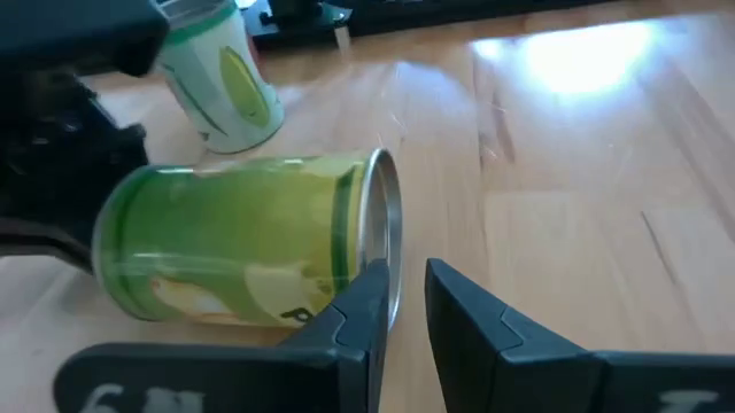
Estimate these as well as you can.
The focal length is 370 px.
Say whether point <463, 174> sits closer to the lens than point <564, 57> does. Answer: Yes
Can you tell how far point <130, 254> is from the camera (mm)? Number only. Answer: 126
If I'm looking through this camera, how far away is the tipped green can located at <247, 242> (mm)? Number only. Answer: 115
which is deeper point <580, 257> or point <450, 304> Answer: point <580, 257>
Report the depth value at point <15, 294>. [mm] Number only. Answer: 222
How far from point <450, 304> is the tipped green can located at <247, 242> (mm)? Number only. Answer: 67
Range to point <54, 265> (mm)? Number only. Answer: 232
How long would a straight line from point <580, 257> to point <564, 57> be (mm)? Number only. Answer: 171
